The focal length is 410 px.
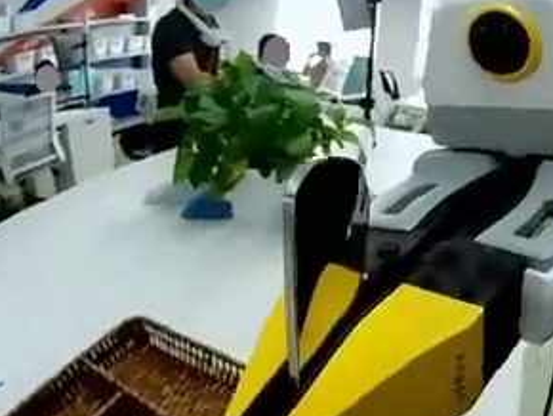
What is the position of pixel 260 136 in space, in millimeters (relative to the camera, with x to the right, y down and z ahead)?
(-28, -121, 670)

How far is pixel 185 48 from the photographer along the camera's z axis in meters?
1.420

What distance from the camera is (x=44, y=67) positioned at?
341.0cm

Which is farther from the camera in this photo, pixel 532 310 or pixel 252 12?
pixel 252 12

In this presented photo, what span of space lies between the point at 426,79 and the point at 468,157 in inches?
1.40

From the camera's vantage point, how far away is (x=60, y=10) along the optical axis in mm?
4088

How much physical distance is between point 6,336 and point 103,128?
2706 mm

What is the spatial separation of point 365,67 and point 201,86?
1.485 metres

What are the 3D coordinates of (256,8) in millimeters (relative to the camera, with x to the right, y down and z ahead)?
(-359, -2984, 5457)

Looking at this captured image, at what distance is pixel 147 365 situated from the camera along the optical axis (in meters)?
0.438

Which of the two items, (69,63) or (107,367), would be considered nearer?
(107,367)

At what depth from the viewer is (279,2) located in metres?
5.254

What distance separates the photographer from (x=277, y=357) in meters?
0.086

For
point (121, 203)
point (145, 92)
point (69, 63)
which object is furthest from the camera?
point (145, 92)

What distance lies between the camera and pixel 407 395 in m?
0.069

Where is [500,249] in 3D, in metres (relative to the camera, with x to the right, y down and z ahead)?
(0.053, 0.008, 0.085)

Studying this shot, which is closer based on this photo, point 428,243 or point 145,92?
point 428,243

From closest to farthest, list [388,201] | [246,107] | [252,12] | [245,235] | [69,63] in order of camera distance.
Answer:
[388,201], [246,107], [245,235], [69,63], [252,12]

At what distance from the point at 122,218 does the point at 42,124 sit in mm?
2125

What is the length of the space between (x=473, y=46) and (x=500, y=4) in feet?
0.063

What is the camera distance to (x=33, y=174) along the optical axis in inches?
105.86

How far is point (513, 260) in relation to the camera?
0.262ft

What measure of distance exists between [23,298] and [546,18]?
739mm
